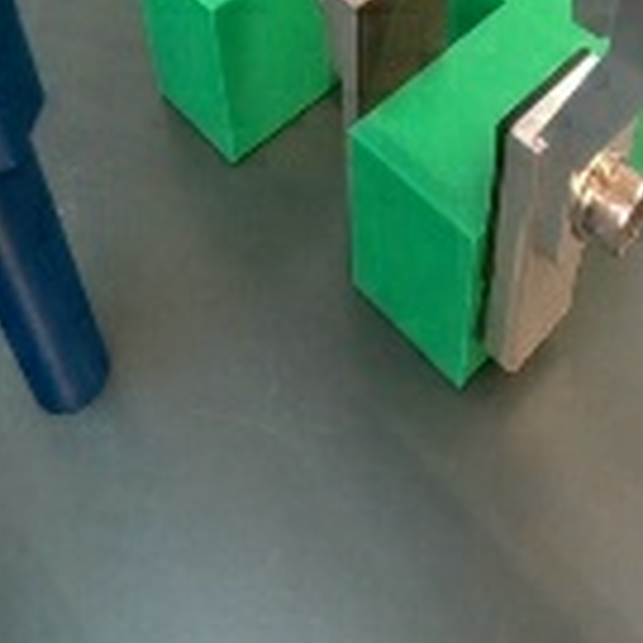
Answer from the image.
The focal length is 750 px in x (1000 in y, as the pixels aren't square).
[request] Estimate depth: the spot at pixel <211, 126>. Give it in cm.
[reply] I'd say 17.9 cm.
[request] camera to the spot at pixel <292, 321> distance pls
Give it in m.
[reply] About 0.155 m.
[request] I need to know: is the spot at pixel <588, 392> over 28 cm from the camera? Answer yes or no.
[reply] no
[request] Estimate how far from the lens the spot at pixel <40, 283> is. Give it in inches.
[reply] The camera is 5.0 in from the spot at pixel <40, 283>.
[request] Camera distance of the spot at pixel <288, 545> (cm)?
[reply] The depth is 12.9 cm.
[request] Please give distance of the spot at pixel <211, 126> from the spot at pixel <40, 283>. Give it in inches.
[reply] Looks like 2.4 in.
